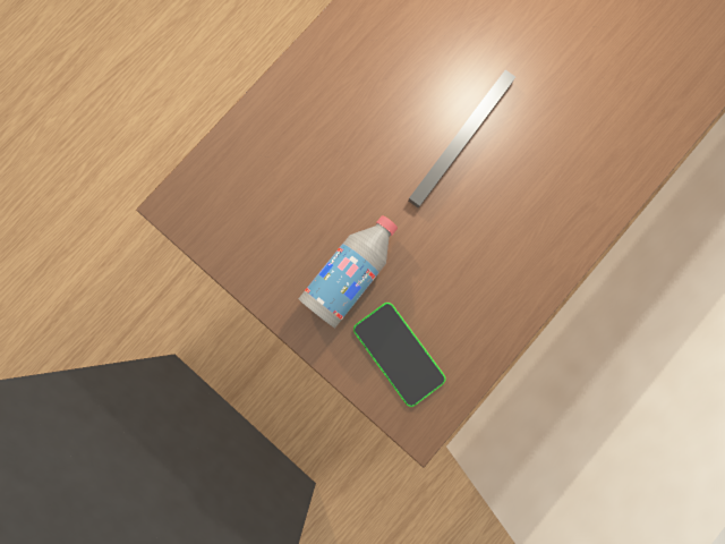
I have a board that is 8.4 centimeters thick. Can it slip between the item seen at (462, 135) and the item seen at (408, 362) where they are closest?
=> Yes
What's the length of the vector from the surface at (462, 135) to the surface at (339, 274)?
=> About 28.8 centimeters
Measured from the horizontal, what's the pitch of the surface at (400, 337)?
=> About 0 deg
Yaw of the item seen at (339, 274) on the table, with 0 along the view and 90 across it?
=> About 37 deg
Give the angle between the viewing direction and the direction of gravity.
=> About 6 deg
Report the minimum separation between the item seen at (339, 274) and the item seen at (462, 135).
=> About 5.0 centimeters
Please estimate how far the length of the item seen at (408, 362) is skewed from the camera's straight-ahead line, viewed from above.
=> About 38 deg
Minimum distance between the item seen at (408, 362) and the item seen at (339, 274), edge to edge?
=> About 2.6 centimeters
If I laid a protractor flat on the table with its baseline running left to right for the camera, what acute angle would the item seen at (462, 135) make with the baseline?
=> About 53 deg
